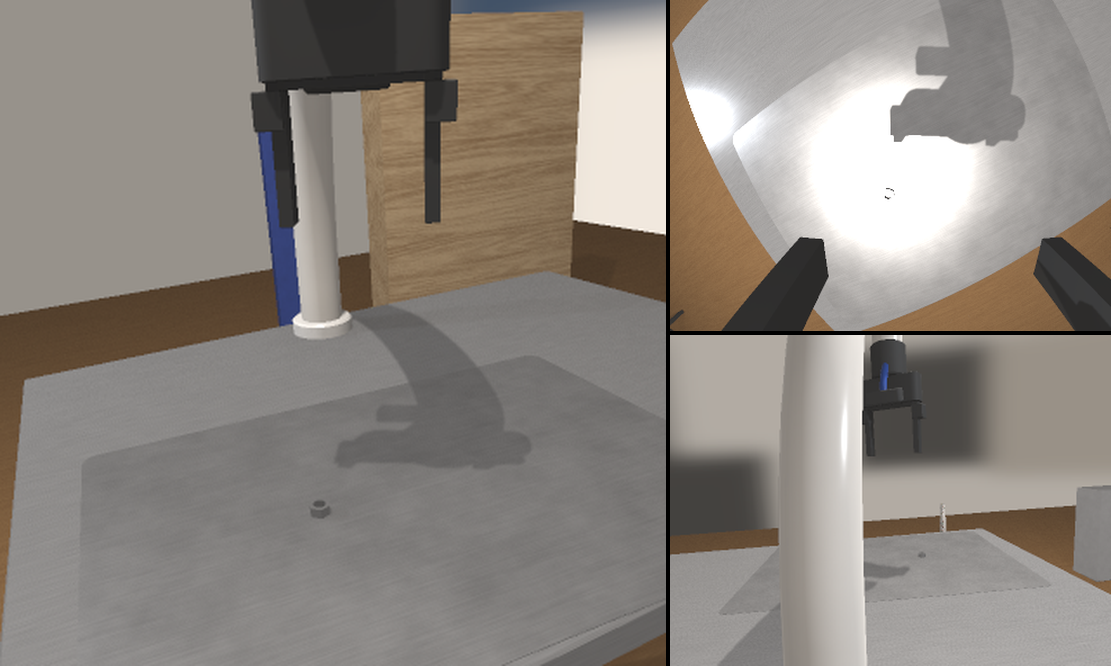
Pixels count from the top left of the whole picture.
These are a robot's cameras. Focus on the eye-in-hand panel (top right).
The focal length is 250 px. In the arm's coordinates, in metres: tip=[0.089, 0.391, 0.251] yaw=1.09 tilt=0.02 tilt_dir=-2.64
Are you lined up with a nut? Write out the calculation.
Nut: pixel (888, 198)
Spot straight below the gripper: (921, 168)
Error right in the image ≈ -0.042 m
Error up in the image ≈ -0.040 m
Image right, in the arm's axes = (cos(yaw), sin(yaw)) = (cos(1.09), sin(1.09)) = (0.462, 0.887)
Image up, in the arm's axes = (-sin(yaw), cos(yaw)) = (-0.887, 0.462)
Move = error right * image right + error up * image up = -0.042 * (0.462, 0.887) + (-0.040) * (-0.887, 0.462) = (0.016, -0.056) m
Goal = tip + move = (0.089, 0.391) + (0.016, -0.056) = (0.105, 0.335) m
Distance to move = sqrt(0.016^2 + (-0.056)^2) = 0.058 m
Lined up (within 0.02 m)? 0.058 >= 0.02, so no
